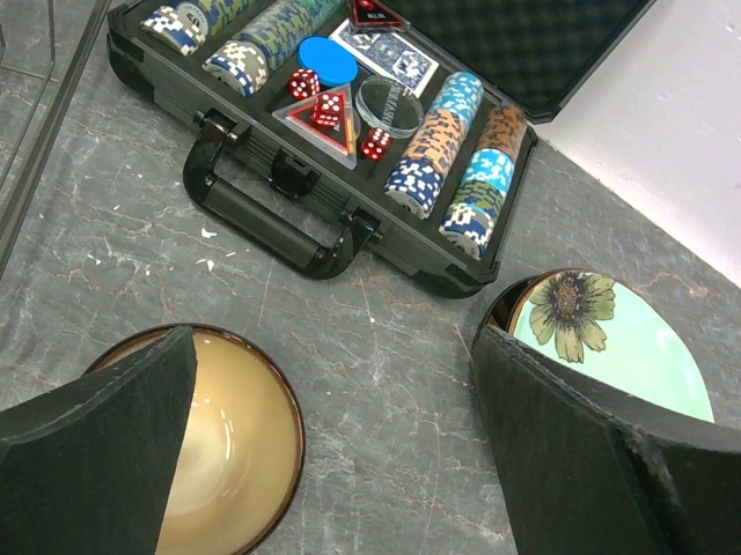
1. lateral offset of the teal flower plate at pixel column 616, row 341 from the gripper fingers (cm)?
Right: 23.5cm
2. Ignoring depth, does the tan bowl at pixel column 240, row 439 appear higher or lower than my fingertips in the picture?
Lower
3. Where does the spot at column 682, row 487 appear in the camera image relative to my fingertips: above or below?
Below
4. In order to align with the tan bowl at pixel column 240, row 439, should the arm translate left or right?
Left
